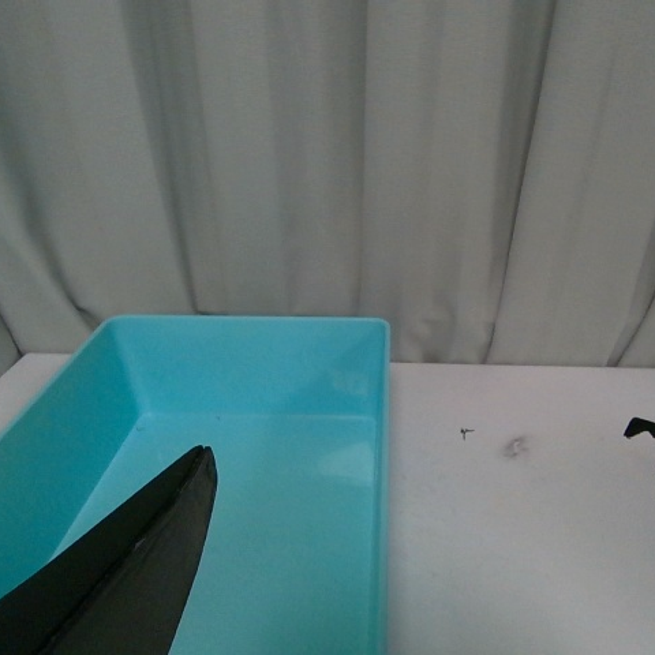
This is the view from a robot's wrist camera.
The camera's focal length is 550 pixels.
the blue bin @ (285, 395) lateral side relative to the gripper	left
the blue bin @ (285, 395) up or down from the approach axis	down
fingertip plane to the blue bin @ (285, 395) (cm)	33.1
